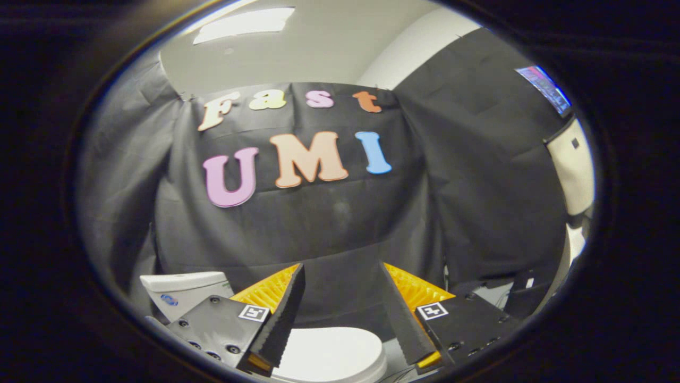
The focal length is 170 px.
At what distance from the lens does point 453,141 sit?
768mm

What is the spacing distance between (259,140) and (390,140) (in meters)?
0.688

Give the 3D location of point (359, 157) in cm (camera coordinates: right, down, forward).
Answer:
(7.6, -22.6, 81.6)

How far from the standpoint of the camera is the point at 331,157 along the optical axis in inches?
30.35

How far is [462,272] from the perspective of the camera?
2.316 ft

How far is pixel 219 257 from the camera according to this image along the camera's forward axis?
21.43 inches

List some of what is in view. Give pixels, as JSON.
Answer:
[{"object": "white tank", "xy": [183, 292]}, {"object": "ceiling light", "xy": [244, 24]}, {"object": "toilet lid", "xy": [332, 354]}]

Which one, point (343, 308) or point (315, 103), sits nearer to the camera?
point (343, 308)

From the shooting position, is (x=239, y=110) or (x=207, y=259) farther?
(x=239, y=110)

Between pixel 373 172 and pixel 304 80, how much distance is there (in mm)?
1852

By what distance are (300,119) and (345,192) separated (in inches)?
19.75

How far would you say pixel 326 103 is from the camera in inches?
34.04

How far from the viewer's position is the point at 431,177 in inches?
35.36

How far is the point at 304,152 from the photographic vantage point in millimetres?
744

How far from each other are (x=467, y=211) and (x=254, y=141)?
3.678 feet

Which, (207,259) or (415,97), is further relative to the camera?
(415,97)

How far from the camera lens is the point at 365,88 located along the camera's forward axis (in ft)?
3.327

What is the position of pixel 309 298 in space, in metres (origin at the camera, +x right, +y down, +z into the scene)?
(-0.141, 0.463, 0.588)
